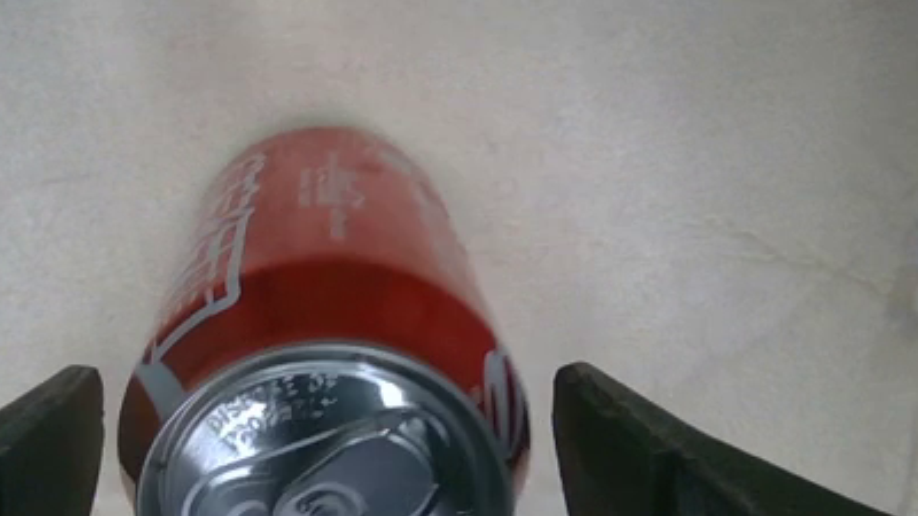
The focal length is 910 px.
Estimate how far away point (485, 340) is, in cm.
13.1
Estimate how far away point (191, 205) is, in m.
0.23
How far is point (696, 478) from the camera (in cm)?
9.4
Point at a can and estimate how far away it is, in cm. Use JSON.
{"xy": [327, 409], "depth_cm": 12.1}
